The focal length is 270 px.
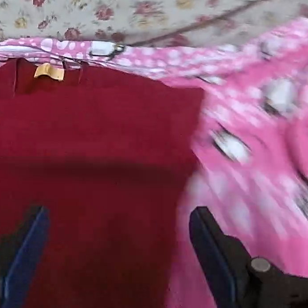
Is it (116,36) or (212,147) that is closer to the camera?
(212,147)

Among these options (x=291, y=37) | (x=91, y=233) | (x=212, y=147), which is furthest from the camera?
(x=291, y=37)

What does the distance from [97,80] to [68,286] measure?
26.6 cm

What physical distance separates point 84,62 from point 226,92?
0.658ft

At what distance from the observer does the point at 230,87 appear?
328 millimetres

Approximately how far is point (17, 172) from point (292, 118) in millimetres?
285

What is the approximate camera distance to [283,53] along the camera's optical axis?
1.076ft

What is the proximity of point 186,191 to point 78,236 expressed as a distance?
0.294 ft

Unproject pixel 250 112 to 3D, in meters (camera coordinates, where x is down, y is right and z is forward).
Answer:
(-0.046, 0.112, 0.298)

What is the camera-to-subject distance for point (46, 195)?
210 mm

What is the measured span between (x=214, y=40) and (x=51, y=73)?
236 mm

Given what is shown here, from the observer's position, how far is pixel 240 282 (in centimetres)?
7.1

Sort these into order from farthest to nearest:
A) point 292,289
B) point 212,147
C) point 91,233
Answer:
point 212,147
point 91,233
point 292,289

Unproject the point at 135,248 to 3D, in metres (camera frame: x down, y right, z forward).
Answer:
(0.064, -0.011, 0.176)

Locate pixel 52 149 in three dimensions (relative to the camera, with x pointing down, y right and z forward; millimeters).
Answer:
(-3, -99, 250)

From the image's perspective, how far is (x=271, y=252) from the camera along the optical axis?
17.4 centimetres

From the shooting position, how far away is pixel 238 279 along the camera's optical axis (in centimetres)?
7.2

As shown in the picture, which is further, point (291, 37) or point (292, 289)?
point (291, 37)

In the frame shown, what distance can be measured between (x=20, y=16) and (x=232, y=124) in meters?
0.358

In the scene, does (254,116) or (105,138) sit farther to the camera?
(254,116)

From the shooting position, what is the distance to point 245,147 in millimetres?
257

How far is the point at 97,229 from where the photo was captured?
7.38 inches

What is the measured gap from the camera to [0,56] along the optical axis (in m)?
0.348
